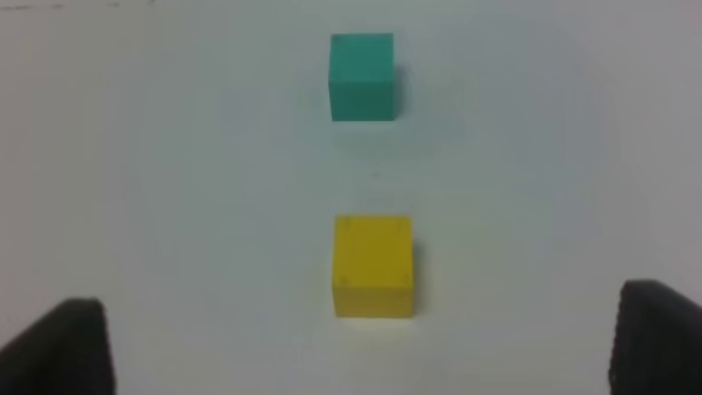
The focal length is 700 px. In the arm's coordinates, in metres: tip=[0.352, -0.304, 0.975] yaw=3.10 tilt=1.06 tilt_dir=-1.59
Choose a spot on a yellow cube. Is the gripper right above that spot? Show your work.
Yellow cube: at (371, 272)
Where the gripper would land: below the picture
Offset right in the picture ≈ 0.007 m
Offset up in the picture ≈ 0.111 m
Picture right, in the arm's axes = (cos(yaw), sin(yaw)) = (cos(3.10), sin(3.10)) = (-0.999, 0.042)
Picture up, in the arm's axes = (-sin(yaw), cos(yaw)) = (-0.042, -0.999)
Move = offset right × picture right + offset up × picture up = 0.007 × (-0.999, 0.042) + 0.111 × (-0.042, -0.999) = (-0.012, -0.111) m
New position = tip + move = (0.352, -0.304) + (-0.012, -0.111) = (0.340, -0.415) m
Length of the move = √((-0.012)² + (-0.111)²) = 0.112 m
Lined up (within 0.02 m)? 0.112 ≥ 0.02, so no
